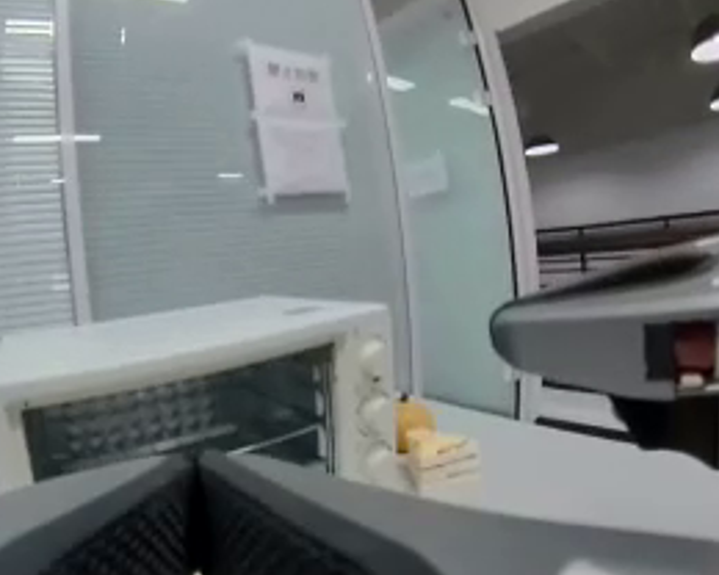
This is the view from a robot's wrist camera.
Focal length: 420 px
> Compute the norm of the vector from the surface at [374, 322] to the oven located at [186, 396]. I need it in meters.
0.299 meters
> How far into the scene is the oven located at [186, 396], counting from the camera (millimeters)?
560 millimeters
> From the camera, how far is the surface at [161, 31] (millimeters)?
865 millimeters
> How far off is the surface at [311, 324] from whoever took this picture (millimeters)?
411 millimeters
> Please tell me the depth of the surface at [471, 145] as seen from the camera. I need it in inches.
80.0 inches
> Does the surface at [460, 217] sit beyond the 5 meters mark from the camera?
no
